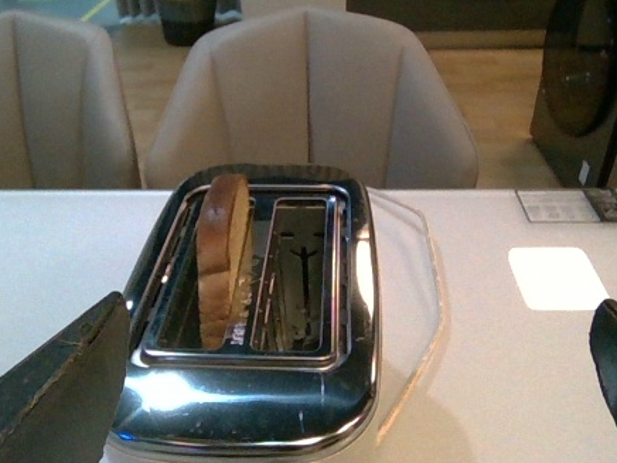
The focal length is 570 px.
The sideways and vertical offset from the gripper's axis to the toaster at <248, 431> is 4 cm left and 16 cm down.
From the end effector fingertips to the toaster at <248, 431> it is 19 cm.
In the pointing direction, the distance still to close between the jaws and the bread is 20 cm.
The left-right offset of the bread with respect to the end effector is 6 cm left.
